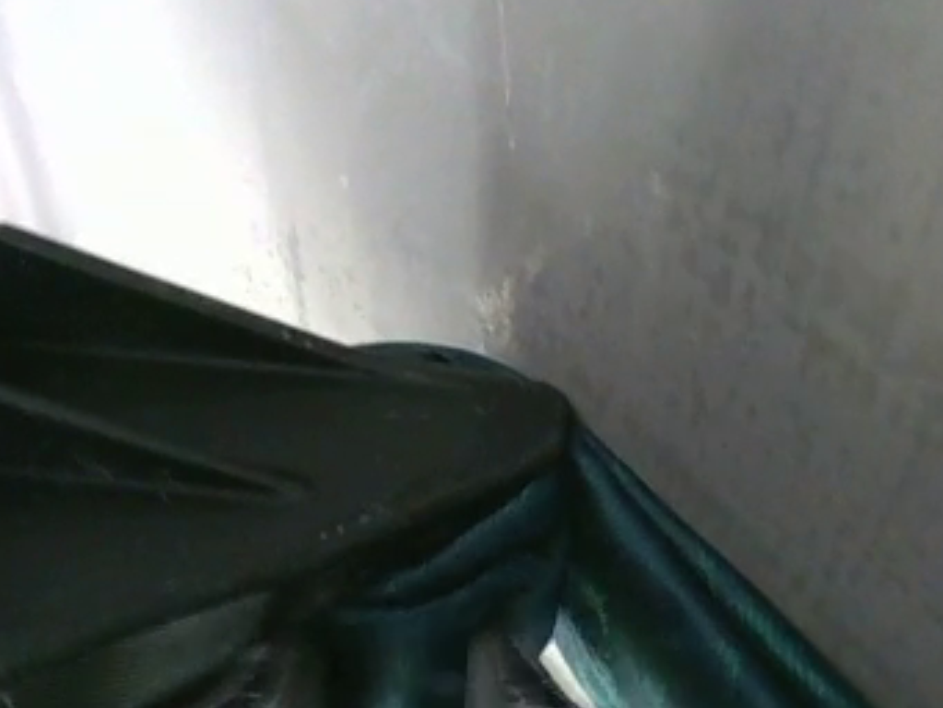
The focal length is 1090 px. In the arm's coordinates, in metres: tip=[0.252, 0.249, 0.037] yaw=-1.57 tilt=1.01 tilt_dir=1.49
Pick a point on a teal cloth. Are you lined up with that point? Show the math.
Teal cloth: pixel (698, 676)
Where the gripper would land if lowered vertically: (557, 549)
Error right in the picture ≈ 0.033 m
Error up in the picture ≈ 0.013 m, after correcting for the viewing angle (in raw pixels, the point is below the landing spot)
Picture right, in the arm's axes = (cos(yaw), sin(yaw)) = (cos(-1.57), sin(-1.57)) = (0.001, -1.000)
Picture up, in the arm's axes = (-sin(yaw), cos(yaw)) = (1.000, 0.001)
Move = error right × picture right + error up × picture up = 0.033 × (0.001, -1.000) + 0.013 × (1.000, 0.001) = (0.013, -0.033) m
Target = tip + move = (0.252, 0.249) + (0.013, -0.033) = (0.265, 0.216) m
Distance to move = √(0.013² + (-0.033)²) = 0.035 m
Lined up (within 0.02 m)? 0.035 ≥ 0.02, so no
